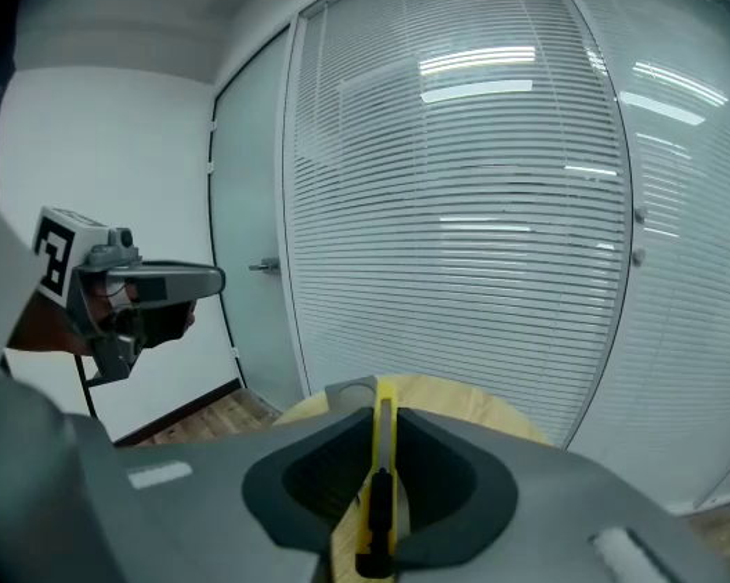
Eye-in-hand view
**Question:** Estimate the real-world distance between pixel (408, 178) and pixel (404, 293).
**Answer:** Looks like 13.1 in.

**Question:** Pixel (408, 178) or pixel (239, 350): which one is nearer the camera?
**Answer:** Pixel (408, 178), it seems.

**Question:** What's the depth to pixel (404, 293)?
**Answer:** Looks like 24.4 in.

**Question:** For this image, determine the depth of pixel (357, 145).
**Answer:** I'd say 24.1 in.

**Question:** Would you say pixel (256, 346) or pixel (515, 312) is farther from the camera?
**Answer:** Pixel (256, 346) sits farther back.

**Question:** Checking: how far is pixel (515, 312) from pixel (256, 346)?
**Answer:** About 55.9 in.

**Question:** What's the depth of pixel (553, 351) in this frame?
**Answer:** That's 15.8 in.

